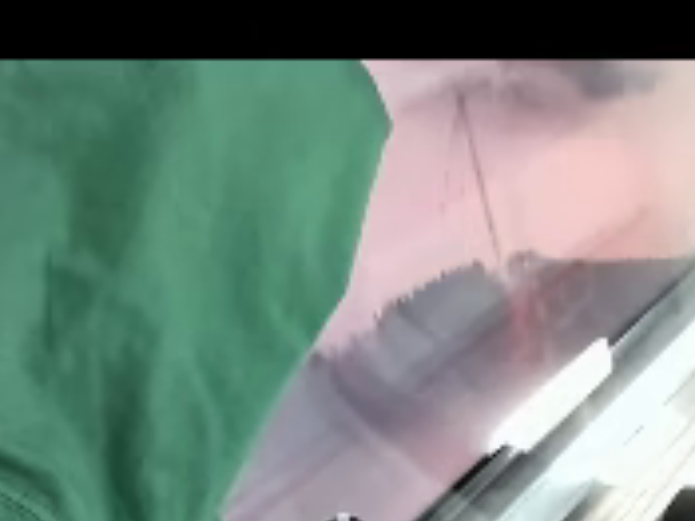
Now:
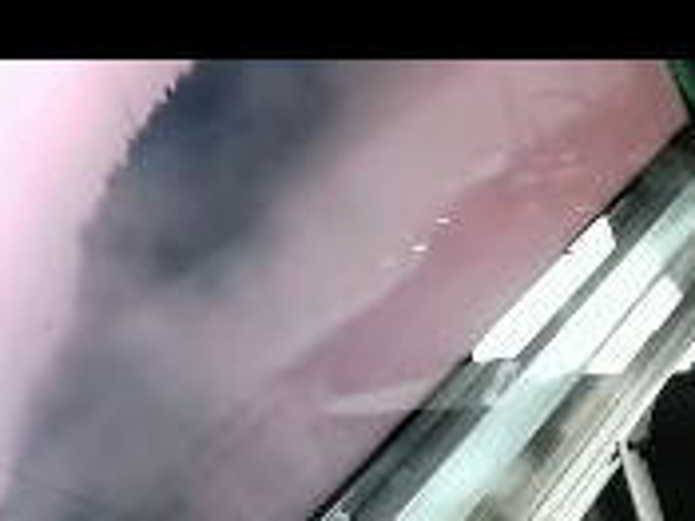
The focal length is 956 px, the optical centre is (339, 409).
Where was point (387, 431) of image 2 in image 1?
[413, 518]
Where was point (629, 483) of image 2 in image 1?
out of view
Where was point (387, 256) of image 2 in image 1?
[425, 352]
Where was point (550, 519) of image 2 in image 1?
out of view
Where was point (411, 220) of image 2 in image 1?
[449, 321]
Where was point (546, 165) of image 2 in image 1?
[573, 280]
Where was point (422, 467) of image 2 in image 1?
out of view
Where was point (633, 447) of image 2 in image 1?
out of view
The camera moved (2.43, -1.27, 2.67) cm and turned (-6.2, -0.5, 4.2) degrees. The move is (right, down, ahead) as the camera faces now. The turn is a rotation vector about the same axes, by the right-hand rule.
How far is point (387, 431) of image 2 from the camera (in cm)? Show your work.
Same point in image 1: (413, 518)
Lens distortion: small
Without the rotation = (413, 518) rotated by (6.2, 0.5, -4.2) degrees = (425, 408)
Parallax in x = 425 - 387 = 38 px
Pixels from centre = 425 - 339 = 86 px
Depth = (focal length * move right - pixels from centre * move ahead) / parallax = (956 * 2.43 - 86 * 2.67) / 38 = (2323.08 - 229.62) / 38 = 2093.46 / 38 = 55.1 cm
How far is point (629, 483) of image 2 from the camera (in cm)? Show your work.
Same point in image 1: out of view, so can't triangulate
Depth ≈ 69.7 cm
